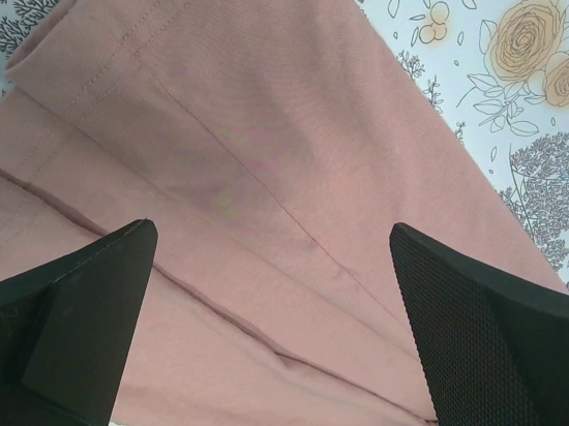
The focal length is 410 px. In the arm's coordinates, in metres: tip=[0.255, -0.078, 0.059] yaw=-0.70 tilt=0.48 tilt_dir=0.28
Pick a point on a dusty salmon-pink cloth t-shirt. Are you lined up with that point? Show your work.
Dusty salmon-pink cloth t-shirt: pixel (262, 158)
Spot straight below the gripper: (242, 174)
Offset right in the picture ≈ 0.009 m
Offset up in the picture ≈ 0.008 m
Picture right, in the arm's axes = (cos(yaw), sin(yaw)) = (cos(-0.70), sin(-0.70)) = (0.765, -0.644)
Picture up, in the arm's axes = (-sin(yaw), cos(yaw)) = (0.644, 0.765)
Move = offset right × picture right + offset up × picture up = 0.009 × (0.765, -0.644) + 0.008 × (0.644, 0.765) = (0.012, 0.000) m
New position = tip + move = (0.255, -0.078) + (0.012, 0.000) = (0.267, -0.078) m
Distance to move = √(0.012² + 0.000²) = 0.012 m
Lined up (within 0.02 m)? 0.012 < 0.02, so yes
